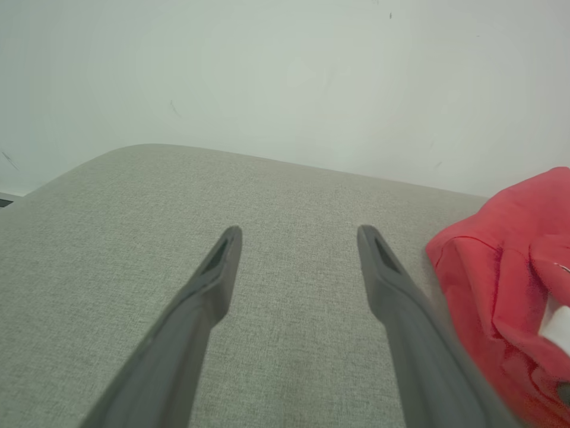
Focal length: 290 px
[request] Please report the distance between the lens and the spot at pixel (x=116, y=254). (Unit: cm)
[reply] 24.6 cm
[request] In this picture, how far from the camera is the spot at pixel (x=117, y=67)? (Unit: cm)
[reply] 59.5 cm
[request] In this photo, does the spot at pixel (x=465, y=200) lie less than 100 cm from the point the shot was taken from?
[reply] yes
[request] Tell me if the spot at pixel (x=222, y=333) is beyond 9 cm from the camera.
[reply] yes
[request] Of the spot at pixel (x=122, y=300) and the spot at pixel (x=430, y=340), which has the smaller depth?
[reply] the spot at pixel (x=430, y=340)
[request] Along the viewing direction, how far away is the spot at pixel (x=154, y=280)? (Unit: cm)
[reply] 22.6 cm
